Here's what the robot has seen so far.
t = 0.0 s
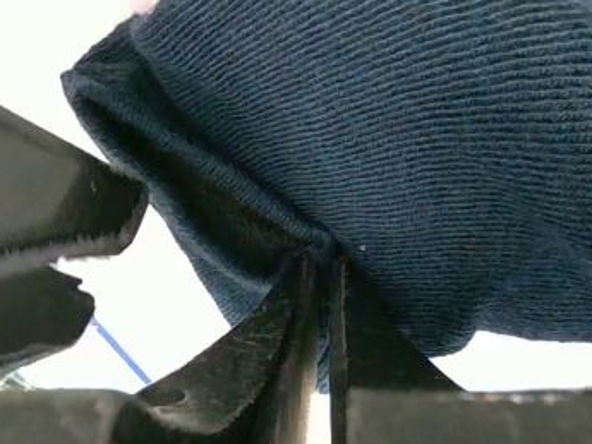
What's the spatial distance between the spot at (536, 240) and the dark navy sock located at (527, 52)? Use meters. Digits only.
0.031
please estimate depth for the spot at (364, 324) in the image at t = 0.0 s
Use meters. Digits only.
0.101
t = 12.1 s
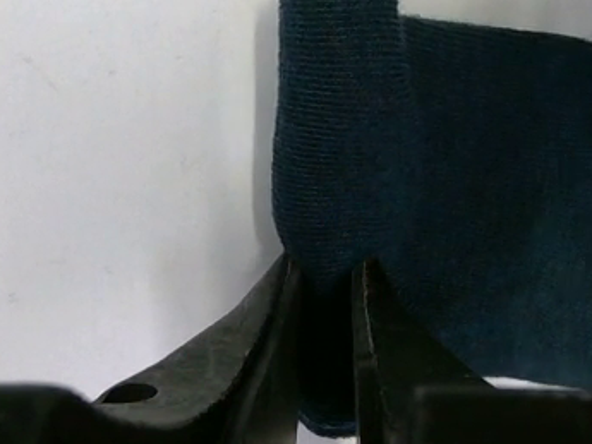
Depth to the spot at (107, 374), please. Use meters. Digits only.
0.166
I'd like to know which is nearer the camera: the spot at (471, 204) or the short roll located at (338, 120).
short roll located at (338, 120)
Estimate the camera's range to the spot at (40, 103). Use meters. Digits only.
0.139
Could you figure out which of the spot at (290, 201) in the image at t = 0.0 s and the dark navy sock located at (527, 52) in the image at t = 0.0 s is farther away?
spot at (290, 201) in the image at t = 0.0 s
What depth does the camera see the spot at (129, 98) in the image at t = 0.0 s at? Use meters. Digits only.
0.130
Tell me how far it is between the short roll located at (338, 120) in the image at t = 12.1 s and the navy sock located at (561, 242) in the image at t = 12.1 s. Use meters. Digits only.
0.062
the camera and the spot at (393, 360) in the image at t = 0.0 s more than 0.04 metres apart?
yes
